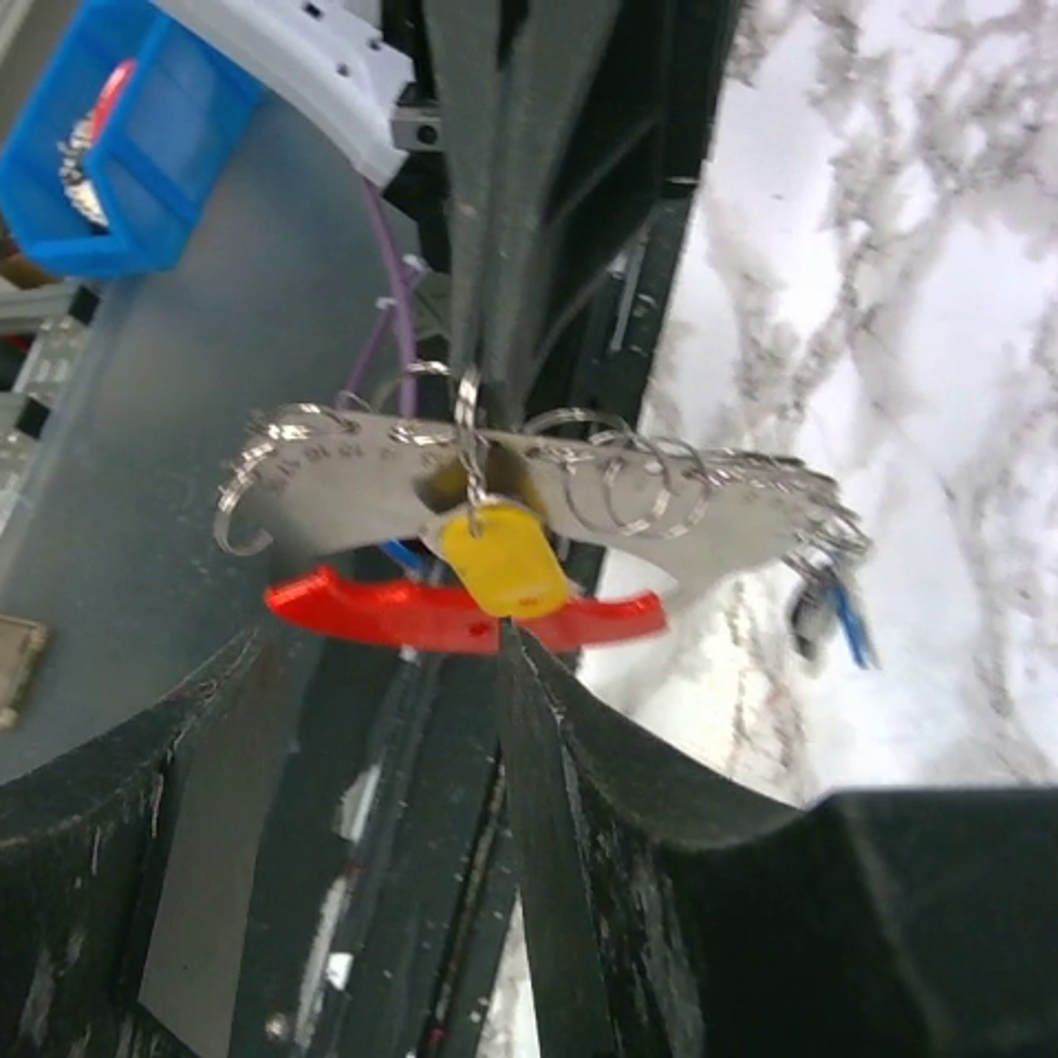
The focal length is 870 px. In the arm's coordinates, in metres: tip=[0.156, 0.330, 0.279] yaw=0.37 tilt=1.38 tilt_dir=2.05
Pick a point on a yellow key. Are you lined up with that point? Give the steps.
Yellow key: at (497, 549)
Going straight down, the gripper lands at: (726, 838)
Error right in the image ≈ 0.006 m (as if seen from straight overhead; perspective puts the point's pixel left of the landing spot)
Error up in the image ≈ 0.033 m
Image right, in the arm's axes = (cos(yaw), sin(yaw)) = (cos(0.37), sin(0.37)) = (0.932, 0.362)
Image up, in the arm's axes = (-sin(yaw), cos(yaw)) = (-0.362, 0.932)
Move = error right · image right + error up · image up = 0.006 · (0.932, 0.362) + 0.033 · (-0.362, 0.932) = (-0.006, 0.033) m
New position = tip + move = (0.156, 0.330) + (-0.006, 0.033) = (0.150, 0.363) m
Length of the move = √((-0.006)² + 0.033²) = 0.034 m
Lined up (within 0.02 m)? 0.034 ≥ 0.02, so no
